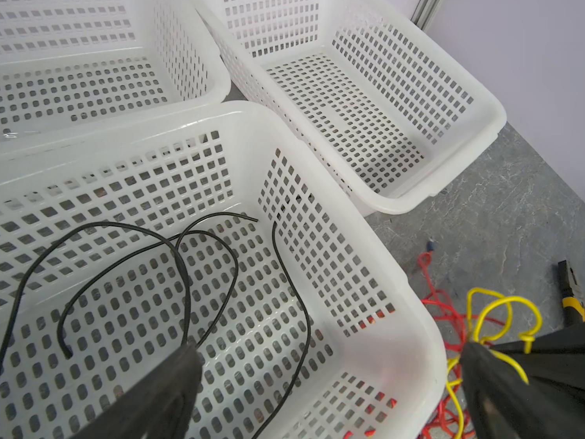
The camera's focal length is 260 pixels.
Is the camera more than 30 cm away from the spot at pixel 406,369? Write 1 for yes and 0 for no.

0

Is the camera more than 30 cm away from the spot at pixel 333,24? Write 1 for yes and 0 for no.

1

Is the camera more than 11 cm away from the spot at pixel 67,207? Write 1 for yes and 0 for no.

1

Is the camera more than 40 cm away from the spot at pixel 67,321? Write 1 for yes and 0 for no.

0

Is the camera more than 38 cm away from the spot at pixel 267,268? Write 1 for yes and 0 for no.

0

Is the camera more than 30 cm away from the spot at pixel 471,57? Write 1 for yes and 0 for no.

1

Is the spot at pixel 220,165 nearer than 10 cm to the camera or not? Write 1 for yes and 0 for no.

0

